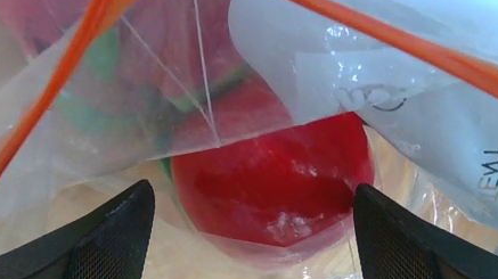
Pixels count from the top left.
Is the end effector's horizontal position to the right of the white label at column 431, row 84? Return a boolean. False
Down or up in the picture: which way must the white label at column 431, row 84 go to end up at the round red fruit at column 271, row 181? Down.
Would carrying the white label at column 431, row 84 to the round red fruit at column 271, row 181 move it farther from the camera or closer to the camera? Farther.
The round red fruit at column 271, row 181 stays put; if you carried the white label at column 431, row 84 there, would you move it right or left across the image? Left.
